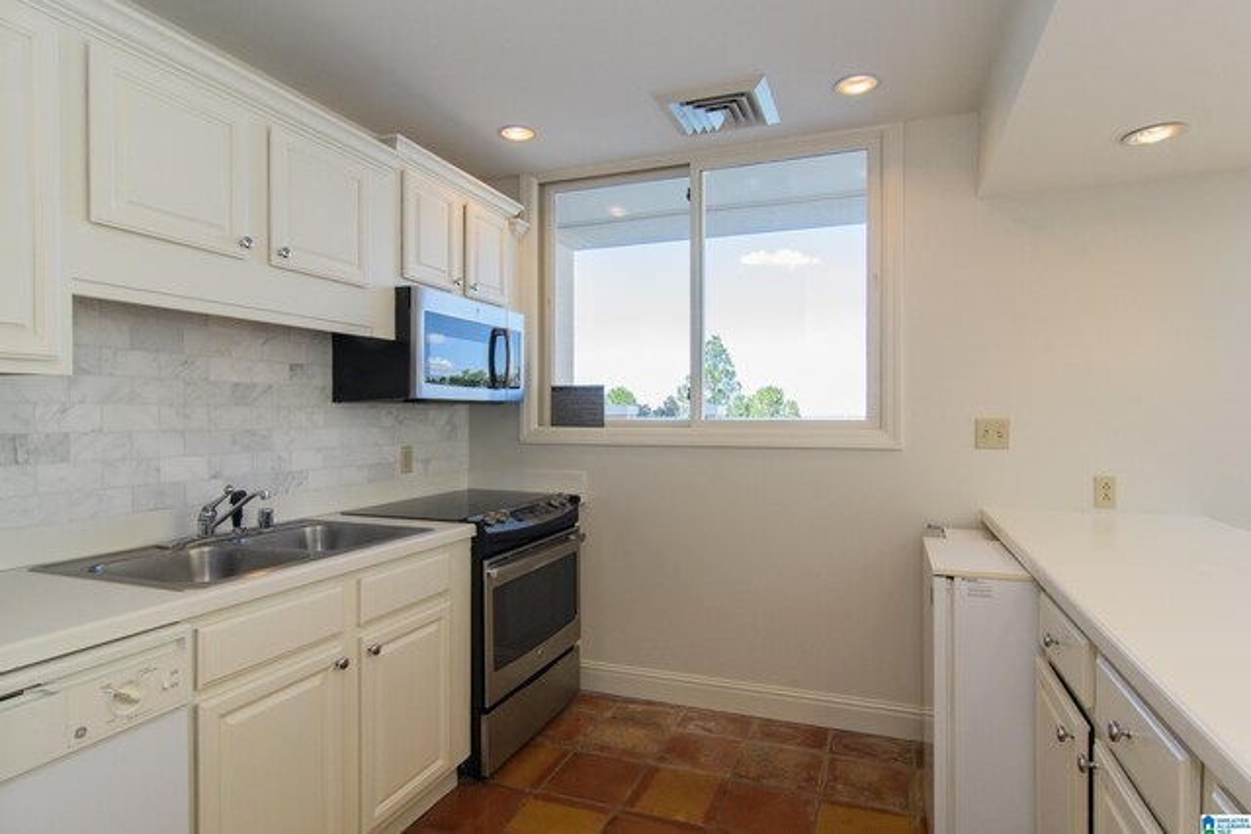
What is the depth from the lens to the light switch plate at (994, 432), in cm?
261.3
